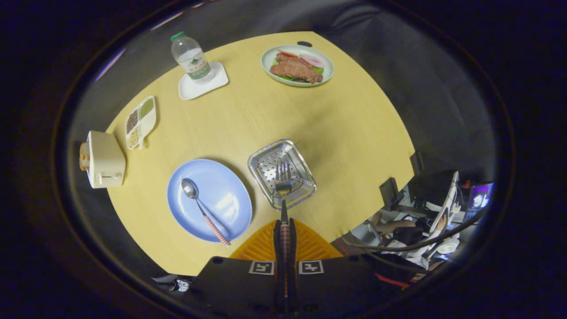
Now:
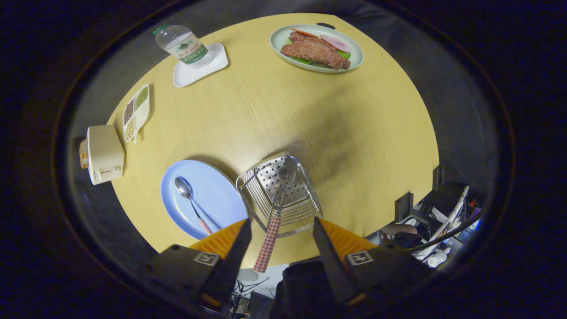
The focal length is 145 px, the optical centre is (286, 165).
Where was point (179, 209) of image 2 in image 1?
[184, 210]
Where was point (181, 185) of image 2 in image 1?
[188, 186]
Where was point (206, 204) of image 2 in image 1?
[210, 202]
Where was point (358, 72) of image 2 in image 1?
[330, 83]
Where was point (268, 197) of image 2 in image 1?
[268, 188]
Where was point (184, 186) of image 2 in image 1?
[190, 186]
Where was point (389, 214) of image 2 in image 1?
[377, 198]
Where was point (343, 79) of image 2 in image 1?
[319, 90]
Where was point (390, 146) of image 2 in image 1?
[364, 140]
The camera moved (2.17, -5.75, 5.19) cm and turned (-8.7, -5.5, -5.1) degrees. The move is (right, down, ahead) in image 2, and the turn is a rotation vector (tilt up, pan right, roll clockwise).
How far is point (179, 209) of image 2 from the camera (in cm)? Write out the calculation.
Same point in image 1: (184, 210)
Lens distortion: too large to triangulate
Depth by eye ~ 25.4 cm
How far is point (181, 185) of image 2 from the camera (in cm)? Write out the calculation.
Same point in image 1: (188, 186)
Lens distortion: too large to triangulate
Depth by eye ~ 23.9 cm
